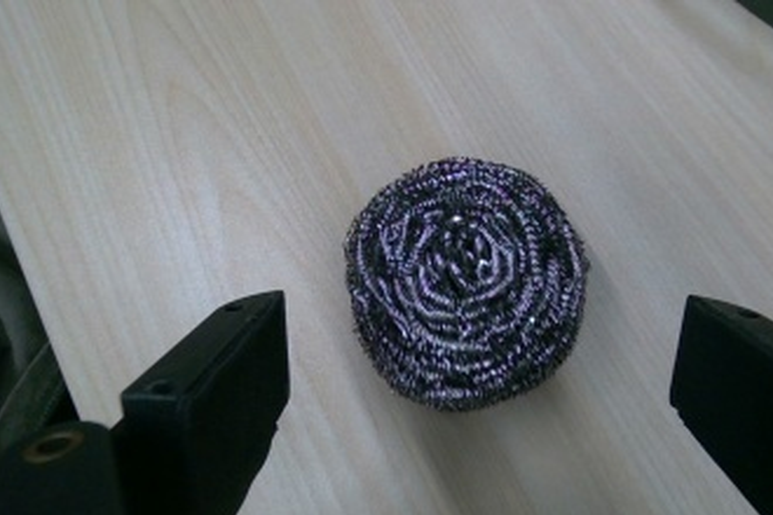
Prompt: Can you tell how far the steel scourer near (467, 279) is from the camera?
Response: approximately 4.4 inches

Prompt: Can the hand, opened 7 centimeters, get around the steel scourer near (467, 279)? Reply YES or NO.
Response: YES

